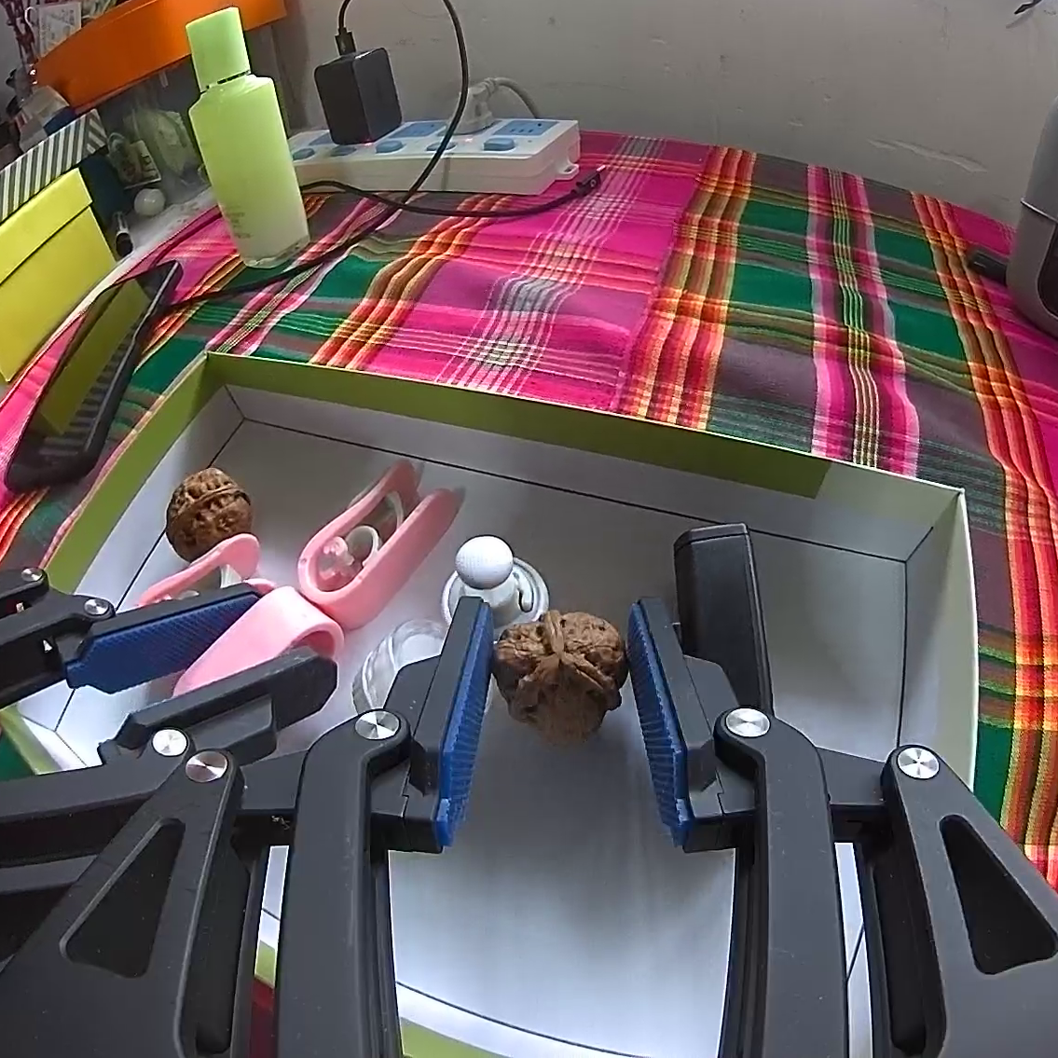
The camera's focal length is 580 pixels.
From the camera's view, the space between the pink plastic clip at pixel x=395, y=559 and the walnut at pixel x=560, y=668 lies on which side of the walnut, left or right? -> Left.
If the pink plastic clip and the walnut swapped places, on which side of the pink plastic clip would the walnut then be in the image, right or left? -> Left.
